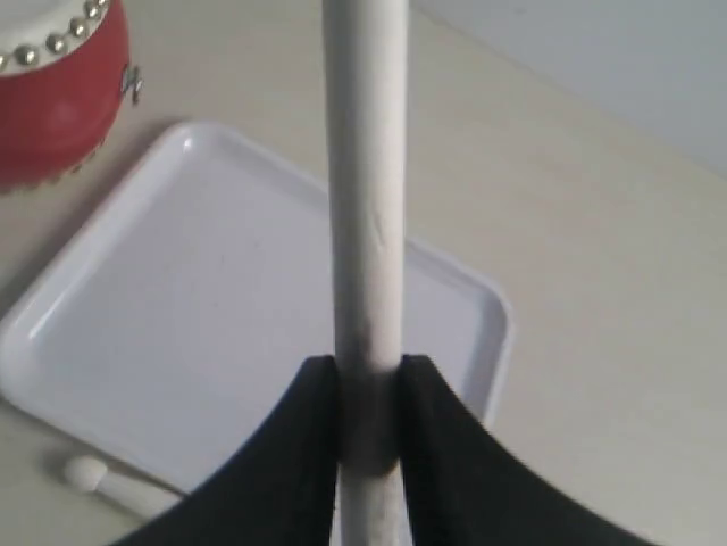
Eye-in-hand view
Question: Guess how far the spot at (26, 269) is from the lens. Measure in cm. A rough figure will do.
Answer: ~29 cm.

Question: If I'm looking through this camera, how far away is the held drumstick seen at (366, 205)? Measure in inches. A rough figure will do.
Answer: ~4 in.

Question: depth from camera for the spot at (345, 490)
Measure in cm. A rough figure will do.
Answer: ~11 cm.

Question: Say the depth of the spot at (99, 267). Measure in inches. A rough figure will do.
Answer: ~12 in.

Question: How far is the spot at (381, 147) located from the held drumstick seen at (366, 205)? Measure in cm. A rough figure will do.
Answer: ~1 cm.

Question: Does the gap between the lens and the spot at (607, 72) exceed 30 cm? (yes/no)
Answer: Yes.

